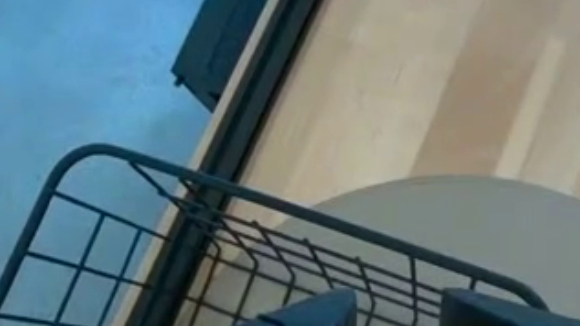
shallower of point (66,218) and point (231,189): point (231,189)
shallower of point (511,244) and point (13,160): point (511,244)
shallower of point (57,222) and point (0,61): point (57,222)
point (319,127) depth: 39 centimeters
